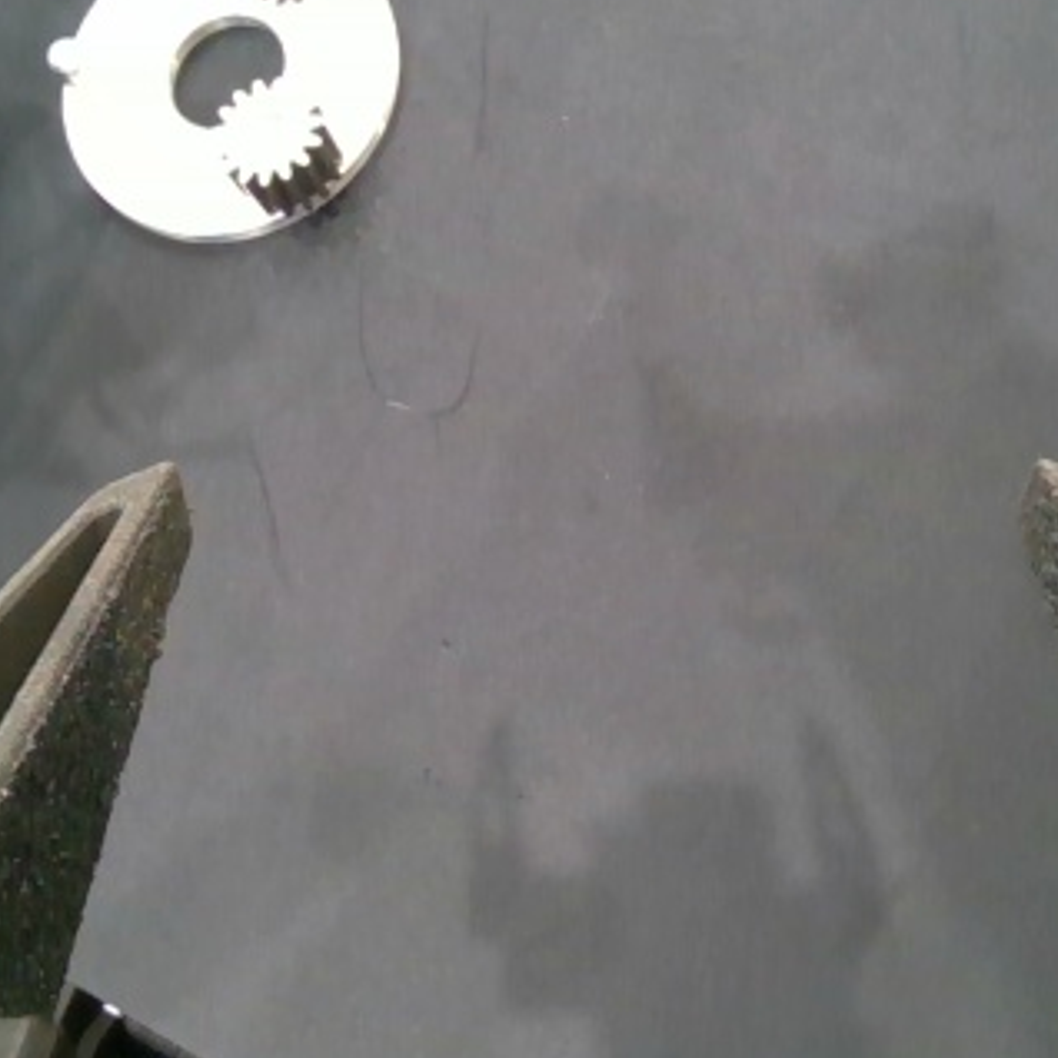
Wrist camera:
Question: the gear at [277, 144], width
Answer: 4.8 cm

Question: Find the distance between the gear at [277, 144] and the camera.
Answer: 38.6 cm

